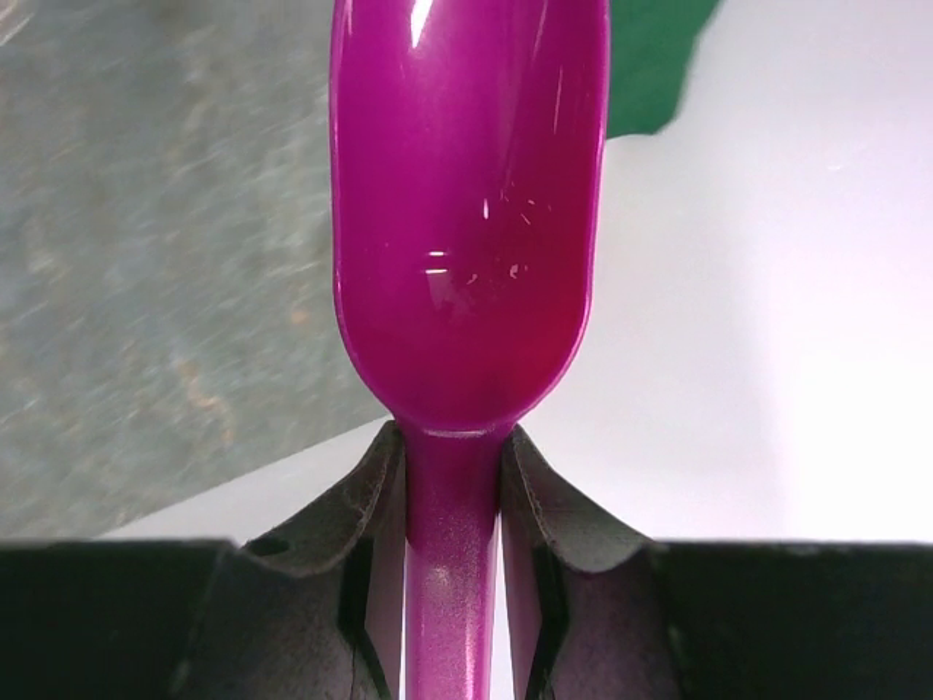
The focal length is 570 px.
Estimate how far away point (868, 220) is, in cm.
49.4
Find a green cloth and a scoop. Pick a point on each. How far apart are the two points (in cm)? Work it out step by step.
Green cloth: pixel (656, 32), depth ≈ 47.6 cm
Scoop: pixel (468, 102), depth ≈ 11.0 cm
Gap across the image ≈ 27.3 cm
Depth gap = 47.6 - 11.0 = 36.6 cm
Straight-line distance = √(gap across the image² + depth gap²) = √(27.3² + 36.6²) = 45.7 cm
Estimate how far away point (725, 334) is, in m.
0.600
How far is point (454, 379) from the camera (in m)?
0.122
